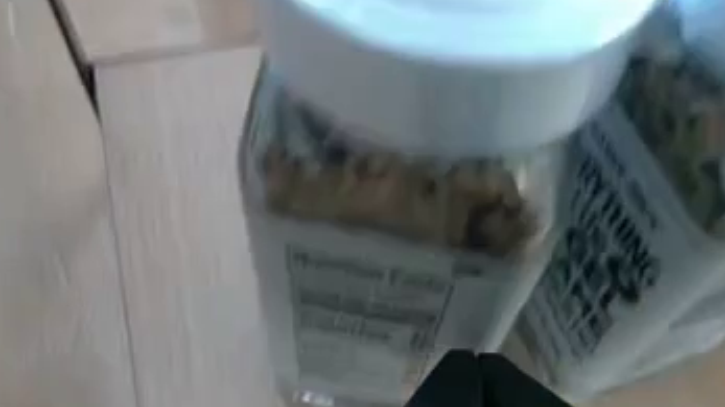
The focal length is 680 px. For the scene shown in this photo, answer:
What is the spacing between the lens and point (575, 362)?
0.437ft

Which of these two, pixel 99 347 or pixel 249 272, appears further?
pixel 99 347

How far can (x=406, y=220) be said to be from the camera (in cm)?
8.1

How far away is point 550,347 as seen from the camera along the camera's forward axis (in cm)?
14.1

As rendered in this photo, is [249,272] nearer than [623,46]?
No

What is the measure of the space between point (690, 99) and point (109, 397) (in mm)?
169

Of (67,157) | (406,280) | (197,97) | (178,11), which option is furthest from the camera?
(178,11)

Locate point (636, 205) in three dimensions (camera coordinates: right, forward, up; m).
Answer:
(0.042, 0.101, 0.000)

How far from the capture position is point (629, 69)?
0.324 feet

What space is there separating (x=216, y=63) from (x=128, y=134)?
3.4 cm

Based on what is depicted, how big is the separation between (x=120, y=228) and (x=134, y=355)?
0.035m

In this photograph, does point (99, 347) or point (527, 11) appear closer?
point (527, 11)

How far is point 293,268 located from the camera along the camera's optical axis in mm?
96

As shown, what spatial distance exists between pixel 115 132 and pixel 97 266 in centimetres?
5.0

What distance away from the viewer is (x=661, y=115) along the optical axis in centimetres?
9.3

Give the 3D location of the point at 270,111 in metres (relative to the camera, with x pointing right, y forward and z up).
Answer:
(-0.010, 0.080, 0.010)

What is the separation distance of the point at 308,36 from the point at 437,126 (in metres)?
0.015

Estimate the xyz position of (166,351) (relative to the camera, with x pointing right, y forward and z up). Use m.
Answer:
(-0.044, 0.153, -0.033)

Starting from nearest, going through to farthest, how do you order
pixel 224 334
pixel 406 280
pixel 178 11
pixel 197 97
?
1. pixel 406 280
2. pixel 224 334
3. pixel 197 97
4. pixel 178 11

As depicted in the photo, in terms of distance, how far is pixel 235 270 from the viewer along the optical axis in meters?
0.165

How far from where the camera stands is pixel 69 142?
0.242 meters

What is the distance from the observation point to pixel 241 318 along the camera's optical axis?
15.8 cm
